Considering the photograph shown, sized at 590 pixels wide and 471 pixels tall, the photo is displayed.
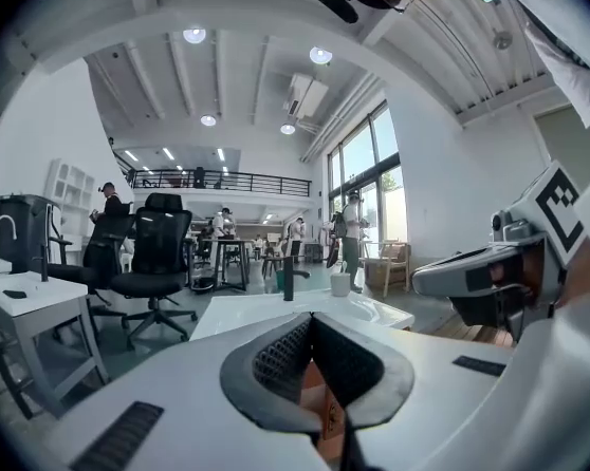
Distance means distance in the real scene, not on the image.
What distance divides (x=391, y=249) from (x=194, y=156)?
5571 millimetres

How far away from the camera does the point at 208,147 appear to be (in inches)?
161.31

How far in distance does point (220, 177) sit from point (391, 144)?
4.47 m

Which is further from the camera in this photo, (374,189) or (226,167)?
(226,167)

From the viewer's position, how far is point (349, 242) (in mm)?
1953

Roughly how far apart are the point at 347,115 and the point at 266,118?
236.9 centimetres

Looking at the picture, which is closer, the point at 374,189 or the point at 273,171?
the point at 374,189

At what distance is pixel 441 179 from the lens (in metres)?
1.45

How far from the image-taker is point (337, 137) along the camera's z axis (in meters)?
3.81

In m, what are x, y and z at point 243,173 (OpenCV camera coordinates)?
(-1.539, -1.844, 4.530)

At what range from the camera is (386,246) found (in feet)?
6.46

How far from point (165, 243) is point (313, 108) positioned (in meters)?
4.32

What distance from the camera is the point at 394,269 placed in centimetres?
189.1

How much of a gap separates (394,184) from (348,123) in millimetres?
2058

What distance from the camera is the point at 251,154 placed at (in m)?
4.55

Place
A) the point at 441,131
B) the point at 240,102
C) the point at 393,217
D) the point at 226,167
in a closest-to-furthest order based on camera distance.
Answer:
the point at 441,131, the point at 393,217, the point at 240,102, the point at 226,167

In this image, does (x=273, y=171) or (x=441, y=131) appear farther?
(x=273, y=171)

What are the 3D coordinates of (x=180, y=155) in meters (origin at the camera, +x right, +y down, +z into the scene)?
(-3.474, -2.406, 4.028)

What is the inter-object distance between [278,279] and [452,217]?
2.36 metres

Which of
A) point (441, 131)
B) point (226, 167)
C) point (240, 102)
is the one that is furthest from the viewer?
point (226, 167)

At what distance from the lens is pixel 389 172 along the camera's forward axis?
101.78 inches

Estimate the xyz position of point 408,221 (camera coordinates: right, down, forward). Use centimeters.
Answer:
(159.7, -21.3, 193.4)

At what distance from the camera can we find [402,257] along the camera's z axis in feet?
6.31
